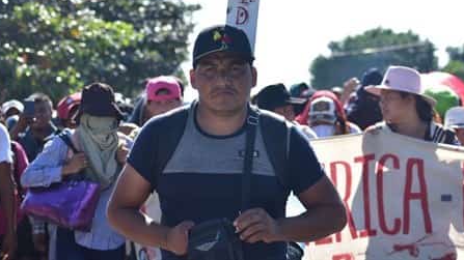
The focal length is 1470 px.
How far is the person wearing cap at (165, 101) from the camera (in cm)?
1015.6
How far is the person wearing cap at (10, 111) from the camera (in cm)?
1645.3
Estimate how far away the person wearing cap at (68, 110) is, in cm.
1135.5
